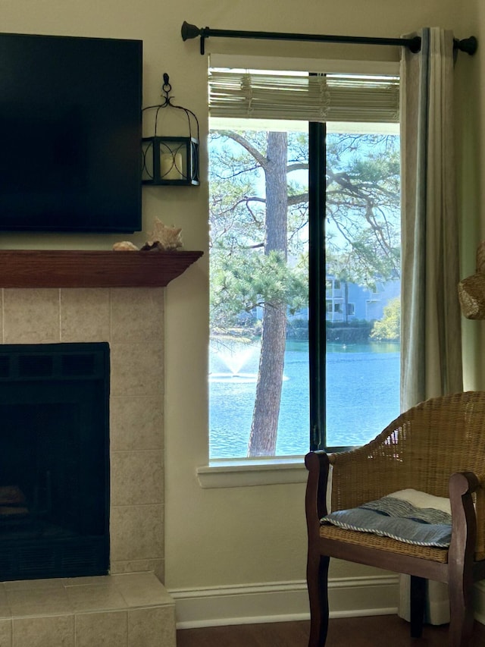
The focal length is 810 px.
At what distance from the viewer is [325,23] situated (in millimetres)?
3334

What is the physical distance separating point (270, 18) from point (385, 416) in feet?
5.61

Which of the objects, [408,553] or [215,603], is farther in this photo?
[215,603]

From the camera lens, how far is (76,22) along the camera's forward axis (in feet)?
10.3

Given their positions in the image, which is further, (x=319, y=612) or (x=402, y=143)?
(x=402, y=143)

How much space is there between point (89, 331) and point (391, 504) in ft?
4.27

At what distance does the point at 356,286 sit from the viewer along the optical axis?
135 inches

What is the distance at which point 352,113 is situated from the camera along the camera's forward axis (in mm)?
3352

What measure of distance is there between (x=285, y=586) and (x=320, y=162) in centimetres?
175

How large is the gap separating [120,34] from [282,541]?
2.13m

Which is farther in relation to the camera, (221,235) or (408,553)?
(221,235)

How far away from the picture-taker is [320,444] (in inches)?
134

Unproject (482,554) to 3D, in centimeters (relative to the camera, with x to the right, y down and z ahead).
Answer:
(72, 69, 243)

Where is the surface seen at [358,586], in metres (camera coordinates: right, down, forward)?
(0.48, 1.09, 3.35)

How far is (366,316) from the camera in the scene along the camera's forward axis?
3.45 metres

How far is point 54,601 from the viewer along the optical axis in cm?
283

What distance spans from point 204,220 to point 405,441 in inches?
45.7

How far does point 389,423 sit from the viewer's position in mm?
3229

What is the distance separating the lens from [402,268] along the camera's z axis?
3281mm

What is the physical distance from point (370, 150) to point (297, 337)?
2.79ft

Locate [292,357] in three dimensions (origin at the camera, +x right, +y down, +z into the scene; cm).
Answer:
(21, 14, 339)
